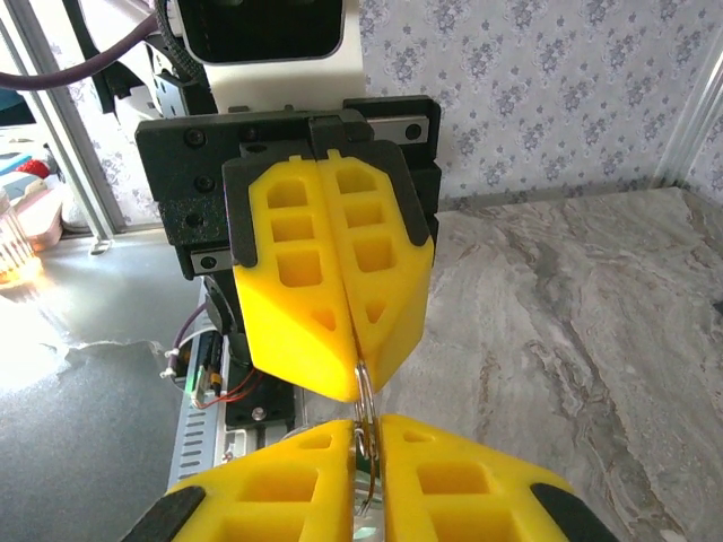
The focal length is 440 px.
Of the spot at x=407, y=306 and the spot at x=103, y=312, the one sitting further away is the spot at x=103, y=312.
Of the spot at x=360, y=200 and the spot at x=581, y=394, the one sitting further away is the spot at x=581, y=394.
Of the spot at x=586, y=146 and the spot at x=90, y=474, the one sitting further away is the spot at x=586, y=146.
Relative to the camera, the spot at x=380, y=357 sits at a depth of 97 mm.
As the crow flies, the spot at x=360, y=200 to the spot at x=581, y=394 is 448 mm.
